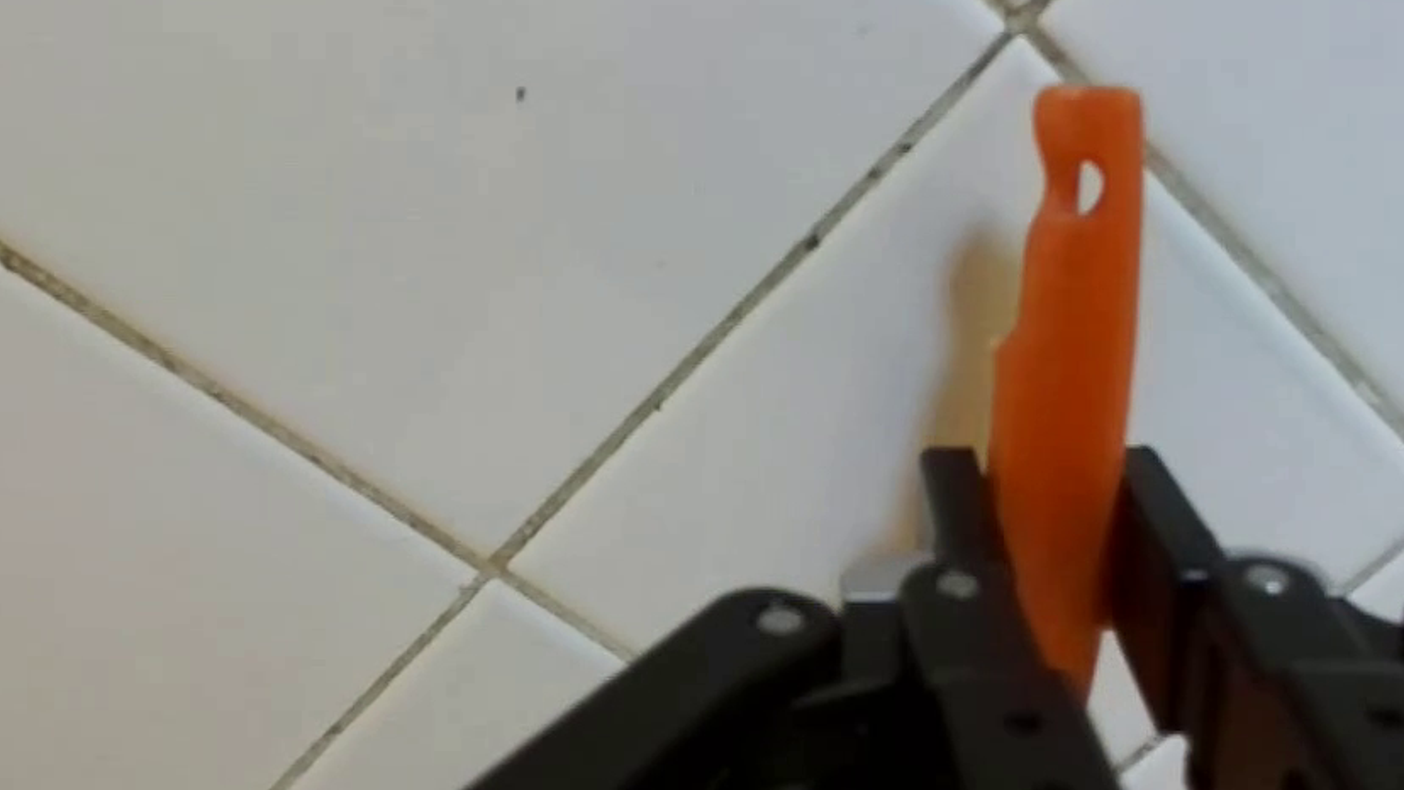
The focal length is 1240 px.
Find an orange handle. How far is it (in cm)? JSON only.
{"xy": [1065, 348], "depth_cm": 15.2}
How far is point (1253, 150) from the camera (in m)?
0.17
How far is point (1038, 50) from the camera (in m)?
0.16
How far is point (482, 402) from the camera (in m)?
0.18
